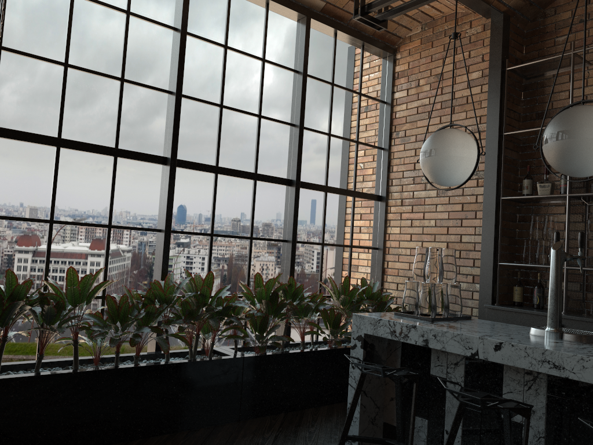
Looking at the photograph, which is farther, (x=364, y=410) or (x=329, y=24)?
(x=329, y=24)

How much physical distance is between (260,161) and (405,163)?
1.64m

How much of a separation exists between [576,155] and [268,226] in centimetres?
273

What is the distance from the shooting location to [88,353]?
359 centimetres

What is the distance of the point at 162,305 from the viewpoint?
11.3 ft

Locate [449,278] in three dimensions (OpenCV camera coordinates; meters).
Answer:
(0.91, 0.34, 3.05)

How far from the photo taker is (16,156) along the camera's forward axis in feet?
10.9

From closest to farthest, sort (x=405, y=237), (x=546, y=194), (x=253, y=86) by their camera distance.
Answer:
(x=546, y=194) → (x=253, y=86) → (x=405, y=237)

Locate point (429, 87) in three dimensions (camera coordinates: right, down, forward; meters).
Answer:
(1.34, -1.35, 5.15)

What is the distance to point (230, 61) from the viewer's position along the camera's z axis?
14.2 feet

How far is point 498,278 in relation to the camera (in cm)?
444

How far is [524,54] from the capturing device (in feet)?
15.8

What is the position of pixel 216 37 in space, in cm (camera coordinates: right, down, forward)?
(-66, -153, 426)

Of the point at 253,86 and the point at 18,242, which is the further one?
the point at 253,86

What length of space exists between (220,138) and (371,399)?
241 cm

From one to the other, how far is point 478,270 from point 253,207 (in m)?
2.06

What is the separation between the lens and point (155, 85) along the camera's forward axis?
12.8 ft

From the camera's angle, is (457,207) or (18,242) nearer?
(18,242)

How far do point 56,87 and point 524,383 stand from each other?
334 cm

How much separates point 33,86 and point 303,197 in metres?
2.40

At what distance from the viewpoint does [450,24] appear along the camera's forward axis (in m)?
5.01

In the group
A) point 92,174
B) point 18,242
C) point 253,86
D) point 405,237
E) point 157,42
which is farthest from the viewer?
point 405,237

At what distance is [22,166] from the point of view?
3.34 meters
